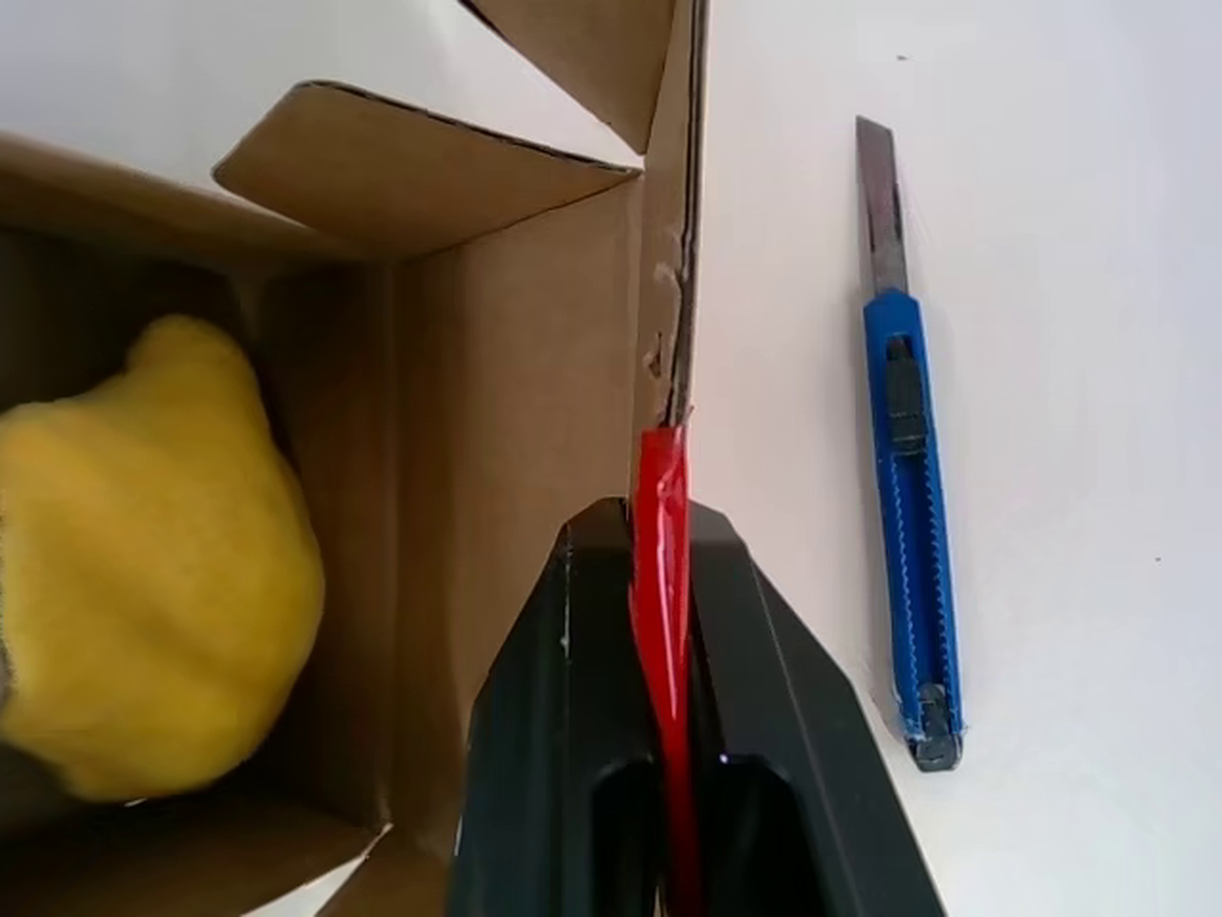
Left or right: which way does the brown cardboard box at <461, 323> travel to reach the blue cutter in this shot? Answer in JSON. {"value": "right"}
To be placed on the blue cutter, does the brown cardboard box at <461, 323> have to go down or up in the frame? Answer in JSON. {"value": "down"}
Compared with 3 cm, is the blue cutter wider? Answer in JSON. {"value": false}
